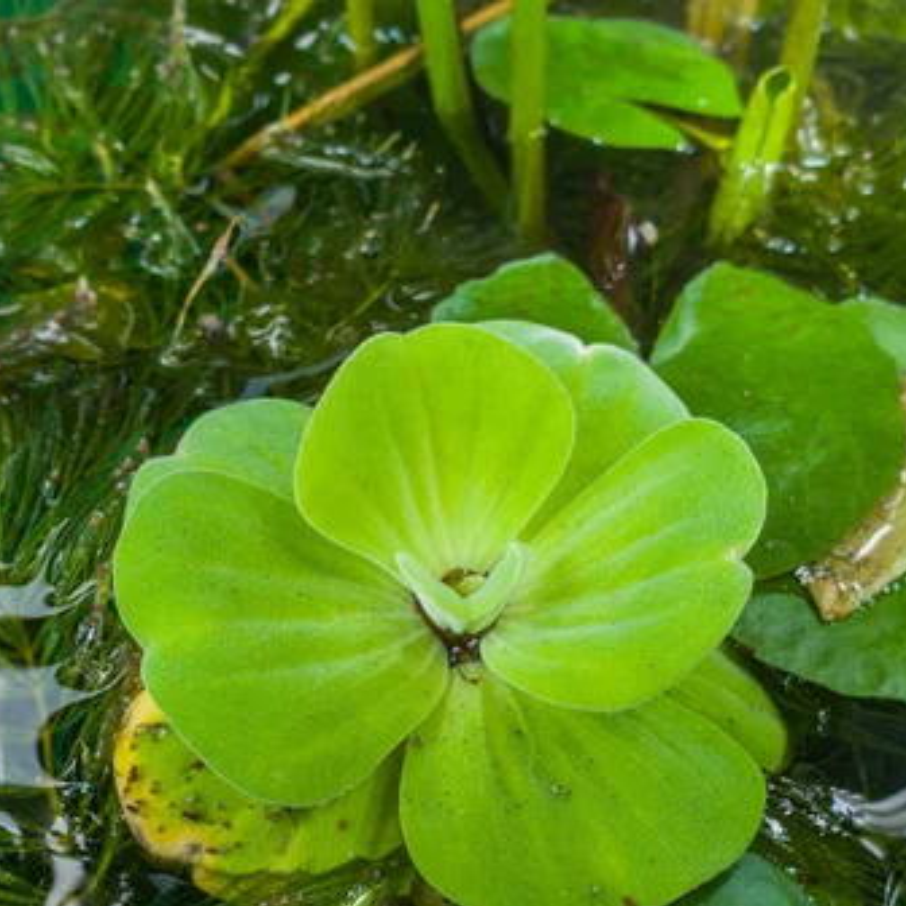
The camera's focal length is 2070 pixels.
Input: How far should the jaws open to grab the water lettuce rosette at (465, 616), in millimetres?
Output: 111
